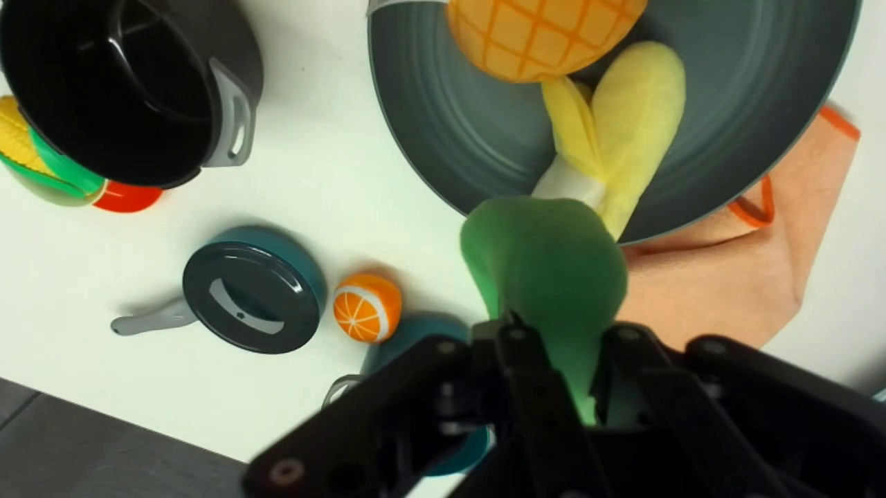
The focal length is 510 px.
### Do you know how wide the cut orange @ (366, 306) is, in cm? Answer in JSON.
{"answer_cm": 5.3}

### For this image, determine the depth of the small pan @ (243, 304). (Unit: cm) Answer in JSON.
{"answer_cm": 40.4}

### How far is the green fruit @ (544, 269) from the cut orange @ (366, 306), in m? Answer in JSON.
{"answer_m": 0.252}

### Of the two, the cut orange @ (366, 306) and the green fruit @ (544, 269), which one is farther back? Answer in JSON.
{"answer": "cut orange"}

